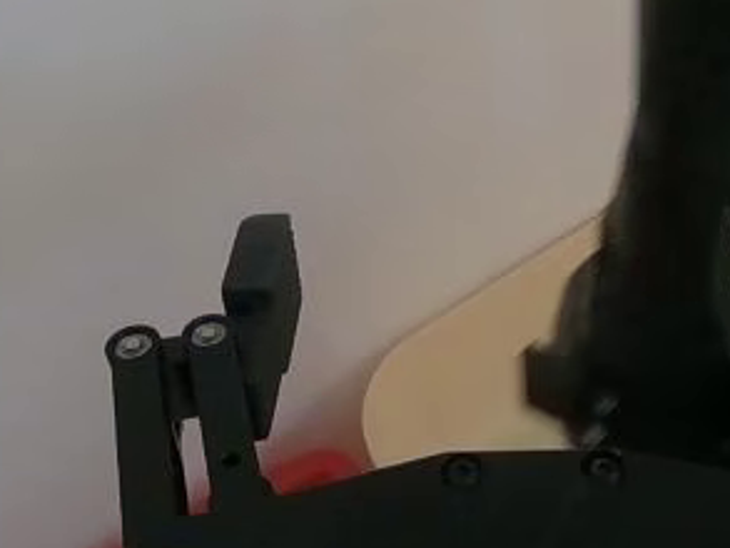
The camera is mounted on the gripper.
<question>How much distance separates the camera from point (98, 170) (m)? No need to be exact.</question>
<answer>About 0.29 m.</answer>
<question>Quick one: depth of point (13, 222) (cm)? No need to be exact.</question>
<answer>28 cm or so.</answer>
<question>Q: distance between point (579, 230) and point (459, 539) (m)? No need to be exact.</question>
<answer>Close to 0.37 m.</answer>
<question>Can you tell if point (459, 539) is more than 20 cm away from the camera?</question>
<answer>No.</answer>
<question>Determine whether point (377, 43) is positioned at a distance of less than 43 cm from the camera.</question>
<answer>Yes.</answer>
